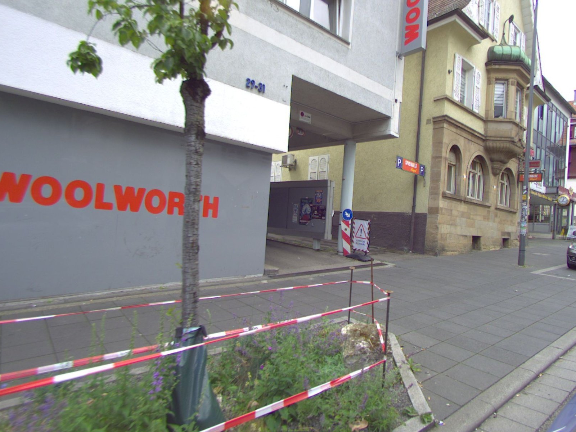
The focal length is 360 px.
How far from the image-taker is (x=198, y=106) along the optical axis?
7.75 feet

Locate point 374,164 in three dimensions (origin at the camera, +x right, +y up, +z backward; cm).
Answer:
(345, 196, -1404)

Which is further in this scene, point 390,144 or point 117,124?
point 390,144

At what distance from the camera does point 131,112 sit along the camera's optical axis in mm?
5495

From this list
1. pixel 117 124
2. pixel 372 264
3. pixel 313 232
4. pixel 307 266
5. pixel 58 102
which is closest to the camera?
pixel 58 102

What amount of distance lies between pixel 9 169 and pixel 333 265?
21.2 feet

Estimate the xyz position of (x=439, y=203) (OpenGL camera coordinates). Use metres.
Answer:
(5.12, 0.42, -11.86)

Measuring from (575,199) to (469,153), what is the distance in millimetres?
23998

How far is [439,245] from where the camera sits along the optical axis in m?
11.7

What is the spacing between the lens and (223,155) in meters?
6.79

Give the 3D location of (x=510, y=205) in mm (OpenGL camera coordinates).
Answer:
(9808, 447, -15322)

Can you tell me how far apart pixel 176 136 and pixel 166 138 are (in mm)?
166

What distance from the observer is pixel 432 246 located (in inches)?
466

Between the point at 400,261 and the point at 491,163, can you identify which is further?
the point at 491,163

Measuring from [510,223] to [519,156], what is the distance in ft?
10.2

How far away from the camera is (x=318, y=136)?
11416mm

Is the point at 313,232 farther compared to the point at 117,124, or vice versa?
the point at 313,232

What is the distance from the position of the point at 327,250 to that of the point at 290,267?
2.77 metres

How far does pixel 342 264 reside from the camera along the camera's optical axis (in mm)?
8989

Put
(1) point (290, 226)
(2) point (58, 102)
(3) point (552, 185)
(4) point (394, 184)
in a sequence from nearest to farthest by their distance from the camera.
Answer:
(2) point (58, 102) < (1) point (290, 226) < (4) point (394, 184) < (3) point (552, 185)

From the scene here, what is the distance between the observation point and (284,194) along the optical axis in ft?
40.9

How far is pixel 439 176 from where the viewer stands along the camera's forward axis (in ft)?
39.0

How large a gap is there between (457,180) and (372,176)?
10.2 feet
